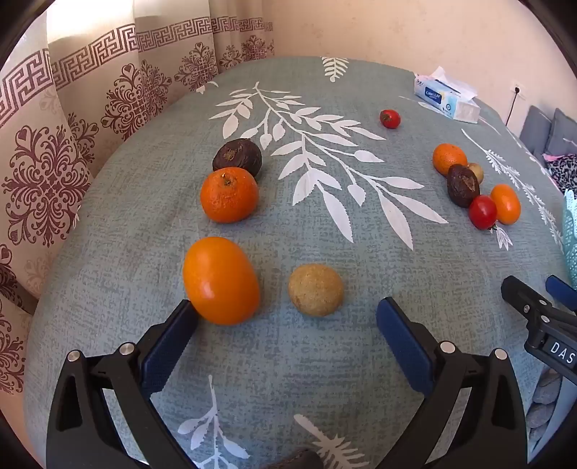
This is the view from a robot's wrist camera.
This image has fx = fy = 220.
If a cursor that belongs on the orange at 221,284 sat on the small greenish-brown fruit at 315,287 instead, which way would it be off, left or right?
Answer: Right
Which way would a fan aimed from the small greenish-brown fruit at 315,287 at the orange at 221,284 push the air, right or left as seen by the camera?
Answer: Left
